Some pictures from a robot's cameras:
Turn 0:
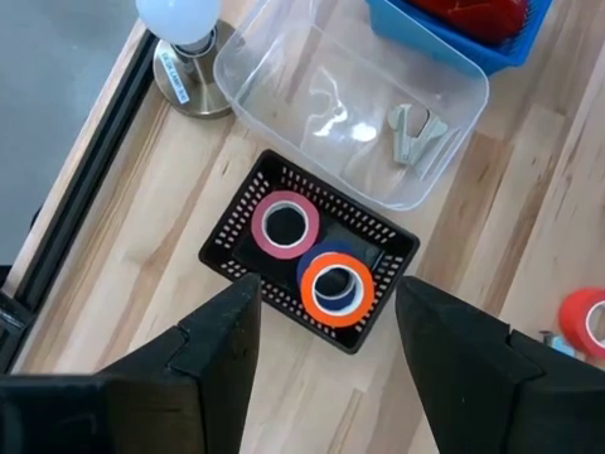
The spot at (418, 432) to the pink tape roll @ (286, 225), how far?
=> Roughly 22.8 cm
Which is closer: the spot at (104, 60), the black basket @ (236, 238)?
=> The black basket @ (236, 238)
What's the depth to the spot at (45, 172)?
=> Roughly 125.5 cm
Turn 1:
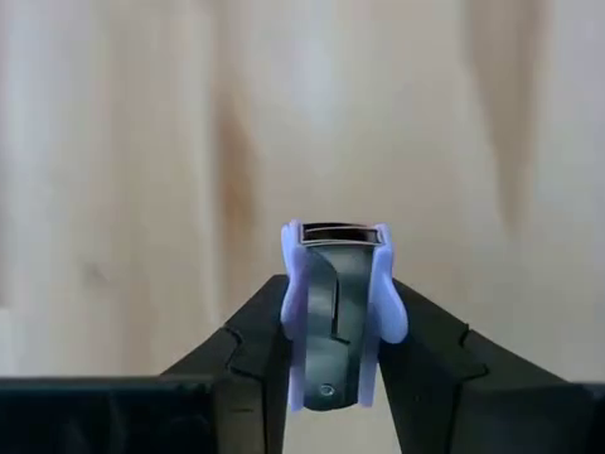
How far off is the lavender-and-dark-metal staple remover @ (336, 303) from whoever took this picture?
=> Roughly 9.0 cm
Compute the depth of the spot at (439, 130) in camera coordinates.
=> Roughly 14.9 cm
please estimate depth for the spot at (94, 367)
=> Roughly 15.5 cm
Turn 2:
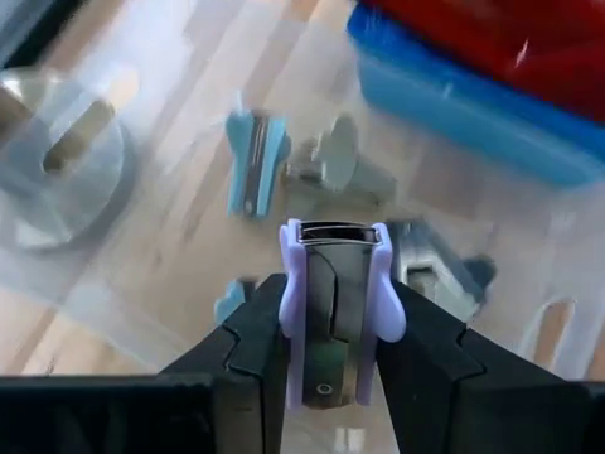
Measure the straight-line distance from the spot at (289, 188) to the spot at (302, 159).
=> Roughly 1.7 cm
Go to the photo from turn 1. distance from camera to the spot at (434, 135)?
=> Roughly 14.9 cm
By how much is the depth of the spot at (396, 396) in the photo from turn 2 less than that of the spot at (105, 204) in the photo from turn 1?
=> 7.2 cm
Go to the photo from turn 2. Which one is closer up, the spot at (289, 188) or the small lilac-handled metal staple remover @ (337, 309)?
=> The small lilac-handled metal staple remover @ (337, 309)
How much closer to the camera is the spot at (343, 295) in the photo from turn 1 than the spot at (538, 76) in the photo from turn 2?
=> 10.2 cm
